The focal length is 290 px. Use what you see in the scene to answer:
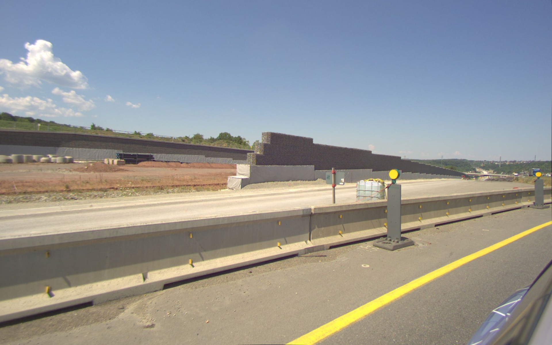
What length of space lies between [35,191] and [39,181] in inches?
213

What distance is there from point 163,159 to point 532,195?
57.9m

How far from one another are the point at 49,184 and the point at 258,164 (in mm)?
15599

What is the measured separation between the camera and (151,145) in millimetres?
61231

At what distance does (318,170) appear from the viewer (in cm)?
3340

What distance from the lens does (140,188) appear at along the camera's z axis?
1929cm

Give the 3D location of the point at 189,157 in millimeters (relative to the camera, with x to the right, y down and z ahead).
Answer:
(-19834, -2733, 68571)

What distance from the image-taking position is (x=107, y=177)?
89.8 ft

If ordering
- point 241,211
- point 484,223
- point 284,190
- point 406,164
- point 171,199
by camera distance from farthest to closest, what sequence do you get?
1. point 406,164
2. point 284,190
3. point 171,199
4. point 241,211
5. point 484,223

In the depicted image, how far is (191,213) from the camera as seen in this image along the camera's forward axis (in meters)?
9.64

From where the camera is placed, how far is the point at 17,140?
142 ft

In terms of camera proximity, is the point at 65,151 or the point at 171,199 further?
the point at 65,151

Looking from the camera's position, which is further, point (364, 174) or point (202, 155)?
point (202, 155)

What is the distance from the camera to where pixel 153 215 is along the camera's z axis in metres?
9.08

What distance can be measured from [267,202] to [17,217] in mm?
8630

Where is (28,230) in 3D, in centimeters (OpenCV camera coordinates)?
(-570, 138, 667)

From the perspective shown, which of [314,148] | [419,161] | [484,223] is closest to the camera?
[484,223]

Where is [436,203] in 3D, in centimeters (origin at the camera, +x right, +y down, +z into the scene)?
(448, 90, 779)

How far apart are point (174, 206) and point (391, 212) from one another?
27.0 feet

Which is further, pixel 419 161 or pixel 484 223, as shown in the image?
pixel 419 161

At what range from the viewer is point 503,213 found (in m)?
9.75

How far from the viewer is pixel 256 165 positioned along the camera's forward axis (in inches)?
967

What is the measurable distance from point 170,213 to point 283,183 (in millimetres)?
17111
